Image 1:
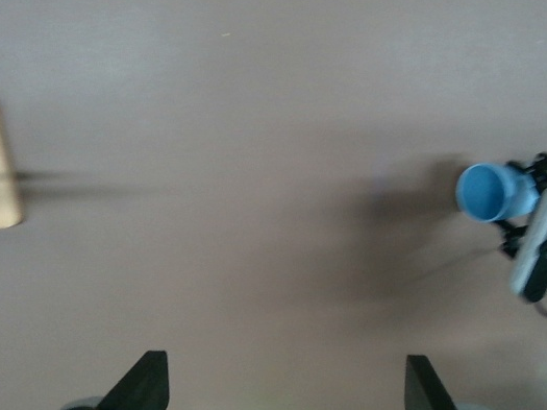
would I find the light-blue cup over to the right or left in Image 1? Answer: right
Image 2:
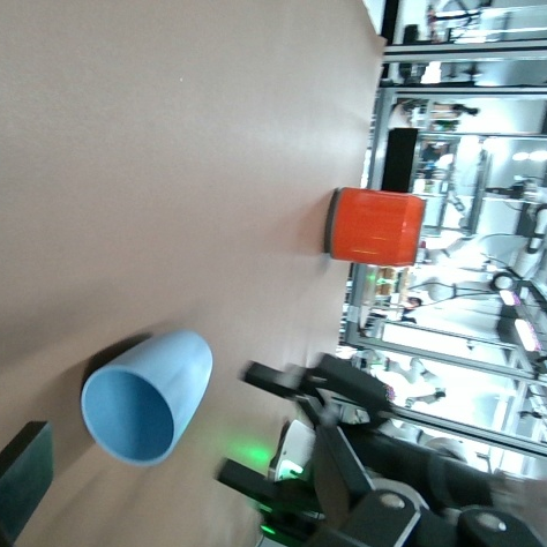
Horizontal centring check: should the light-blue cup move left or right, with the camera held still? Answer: right
